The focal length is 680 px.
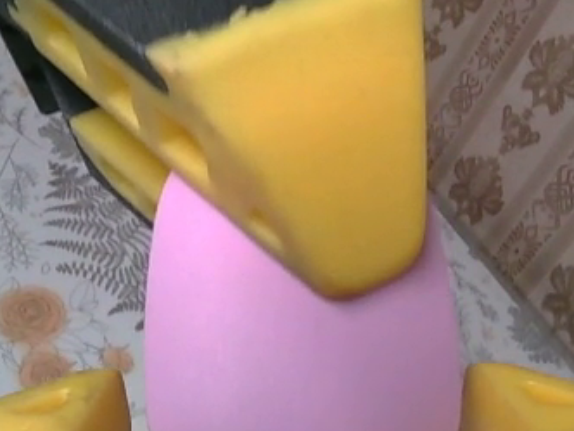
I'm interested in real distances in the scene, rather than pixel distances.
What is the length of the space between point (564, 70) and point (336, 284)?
0.552m

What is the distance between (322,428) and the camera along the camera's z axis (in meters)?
0.090

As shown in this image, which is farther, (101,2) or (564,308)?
(564,308)

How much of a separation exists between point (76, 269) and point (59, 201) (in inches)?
2.45

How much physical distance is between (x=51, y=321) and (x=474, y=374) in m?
0.352

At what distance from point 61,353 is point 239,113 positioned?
1.149 feet

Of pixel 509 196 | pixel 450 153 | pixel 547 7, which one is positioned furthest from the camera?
pixel 450 153

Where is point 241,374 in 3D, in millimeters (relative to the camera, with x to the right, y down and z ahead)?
(-6, 20, 88)

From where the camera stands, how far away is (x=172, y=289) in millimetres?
89

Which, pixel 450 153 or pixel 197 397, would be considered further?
pixel 450 153

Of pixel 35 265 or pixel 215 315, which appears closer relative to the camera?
pixel 215 315

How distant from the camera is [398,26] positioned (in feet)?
0.246

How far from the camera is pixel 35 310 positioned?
40.2cm

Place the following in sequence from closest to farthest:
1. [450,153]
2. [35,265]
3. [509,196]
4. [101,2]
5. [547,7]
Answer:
[101,2] < [35,265] < [547,7] < [509,196] < [450,153]

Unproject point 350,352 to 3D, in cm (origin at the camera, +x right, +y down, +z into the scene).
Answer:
(0.8, 1.8, 9.0)

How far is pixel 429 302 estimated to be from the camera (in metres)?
0.092

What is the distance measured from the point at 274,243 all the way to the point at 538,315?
567mm

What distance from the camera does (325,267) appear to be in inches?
3.29

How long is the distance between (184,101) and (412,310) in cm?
4.2

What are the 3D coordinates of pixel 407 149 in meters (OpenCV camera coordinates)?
(0.014, -0.008, 0.079)

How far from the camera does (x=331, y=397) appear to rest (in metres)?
0.090

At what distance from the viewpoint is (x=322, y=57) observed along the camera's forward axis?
0.240 feet

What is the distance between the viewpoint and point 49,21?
9.1cm
